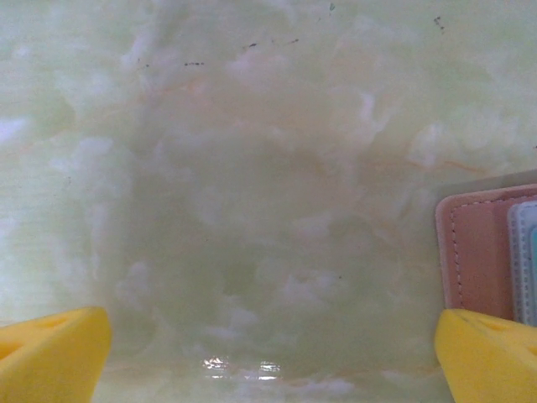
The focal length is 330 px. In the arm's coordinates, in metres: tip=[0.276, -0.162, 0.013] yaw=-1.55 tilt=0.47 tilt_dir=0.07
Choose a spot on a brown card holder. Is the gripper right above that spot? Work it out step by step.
Brown card holder: at (472, 231)
Going straight down, the gripper lands at: (272, 303)
Gap right in the picture ≈ 0.056 m
Gap up in the picture ≈ 0.022 m
Picture right, in the arm's axes = (cos(yaw), sin(yaw)) = (cos(-1.55), sin(-1.55)) = (0.021, -1.000)
Picture up, in the arm's axes = (-sin(yaw), cos(yaw)) = (1.000, 0.021)
Move = gap right × picture right + gap up × picture up = 0.056 × (0.021, -1.000) + 0.022 × (1.000, 0.021) = (0.023, -0.056) m
Goal = tip + move = (0.276, -0.162) + (0.023, -0.056) = (0.299, -0.218) m
Length of the move = √(0.023² + (-0.056)²) = 0.061 m
Lined up (within 0.02 m)? 0.061 ≥ 0.02, so no
